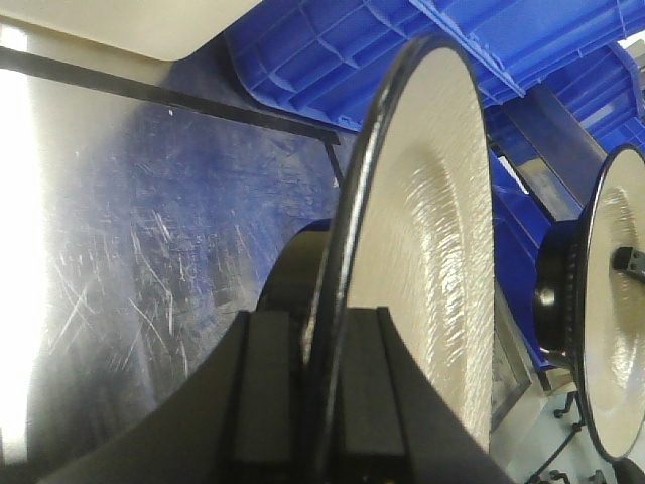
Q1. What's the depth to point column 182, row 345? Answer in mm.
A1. 301

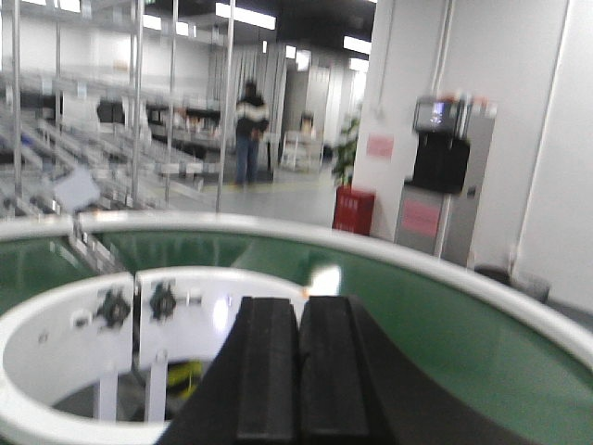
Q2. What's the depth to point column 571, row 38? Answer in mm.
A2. 2694

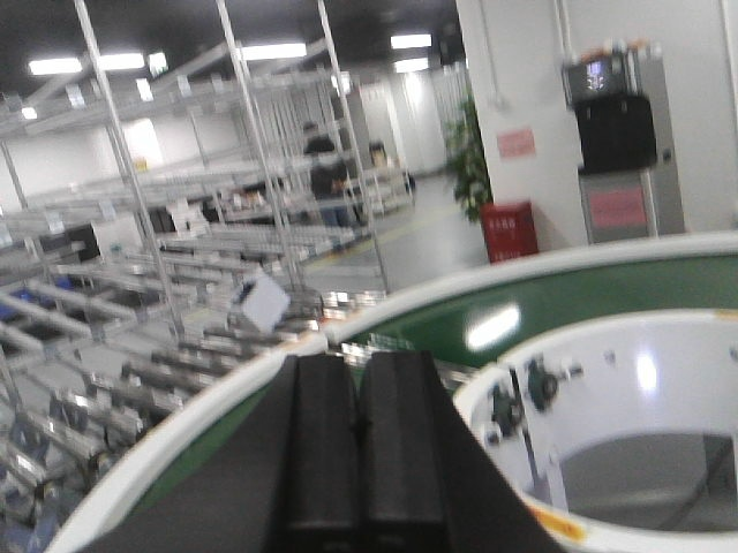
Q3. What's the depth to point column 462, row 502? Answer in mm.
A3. 77

